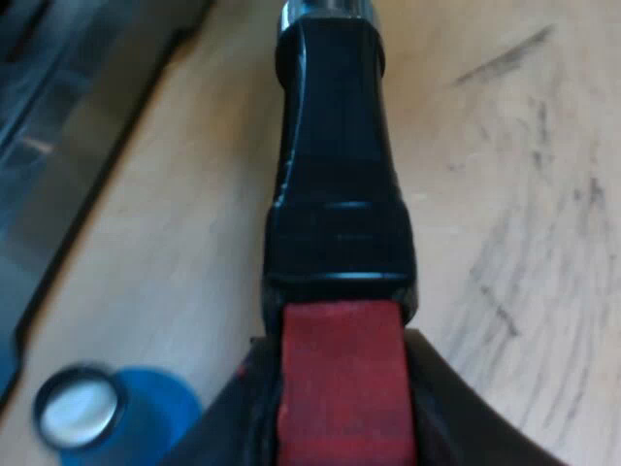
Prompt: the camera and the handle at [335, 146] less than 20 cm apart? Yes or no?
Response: Yes.

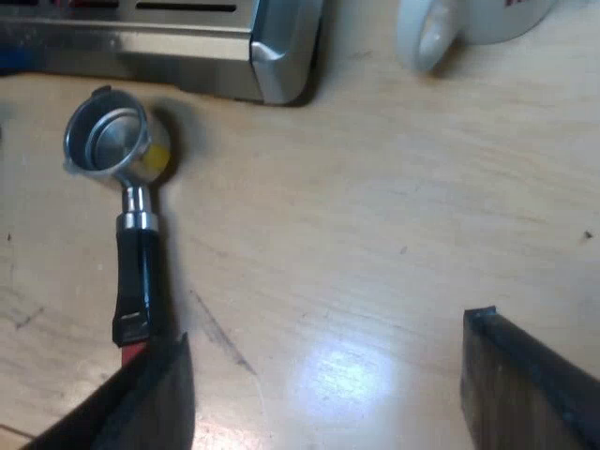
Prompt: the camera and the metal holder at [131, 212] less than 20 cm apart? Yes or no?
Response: No.

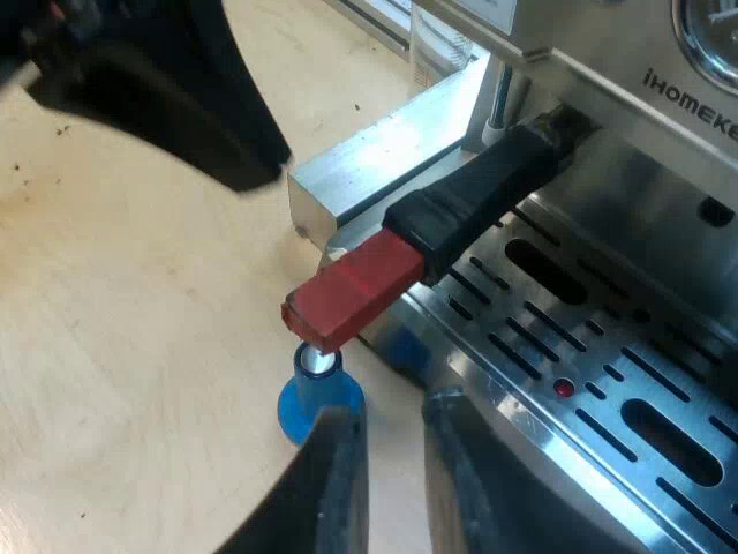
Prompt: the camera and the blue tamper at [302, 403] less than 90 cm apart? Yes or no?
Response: Yes.

